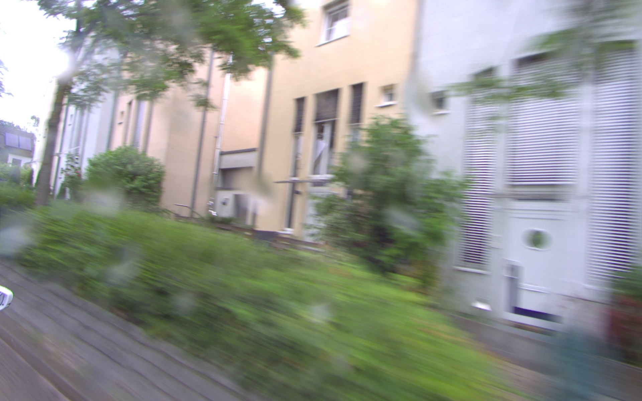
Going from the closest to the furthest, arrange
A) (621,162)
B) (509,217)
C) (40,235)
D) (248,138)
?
1. (40,235)
2. (621,162)
3. (509,217)
4. (248,138)

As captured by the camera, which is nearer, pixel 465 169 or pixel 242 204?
pixel 465 169

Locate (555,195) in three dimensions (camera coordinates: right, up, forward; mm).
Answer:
(4218, 245, 5984)

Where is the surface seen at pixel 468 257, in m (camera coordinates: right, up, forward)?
(2.95, -0.94, 6.68)

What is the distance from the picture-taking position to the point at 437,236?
218 inches

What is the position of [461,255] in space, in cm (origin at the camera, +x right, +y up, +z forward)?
(289, -92, 686)

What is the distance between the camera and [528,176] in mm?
6194

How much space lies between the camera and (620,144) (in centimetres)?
542

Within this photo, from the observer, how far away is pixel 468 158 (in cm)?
699

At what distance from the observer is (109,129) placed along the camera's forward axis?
14.6 m

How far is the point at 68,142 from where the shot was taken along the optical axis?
1716 cm

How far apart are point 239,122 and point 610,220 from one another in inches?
477

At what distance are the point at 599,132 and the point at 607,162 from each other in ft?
15.8

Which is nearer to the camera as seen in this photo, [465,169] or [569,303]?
[569,303]

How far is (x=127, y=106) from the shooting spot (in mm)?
14090

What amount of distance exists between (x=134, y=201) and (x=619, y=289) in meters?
11.8

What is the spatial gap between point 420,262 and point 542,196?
2156 millimetres

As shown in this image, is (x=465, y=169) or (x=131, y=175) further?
(x=131, y=175)

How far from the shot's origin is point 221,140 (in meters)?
12.6

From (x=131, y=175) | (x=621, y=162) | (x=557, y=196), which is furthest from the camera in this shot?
(x=131, y=175)

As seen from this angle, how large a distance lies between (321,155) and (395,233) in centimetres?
615

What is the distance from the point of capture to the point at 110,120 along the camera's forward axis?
14618 millimetres

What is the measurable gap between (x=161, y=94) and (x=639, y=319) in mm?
7455
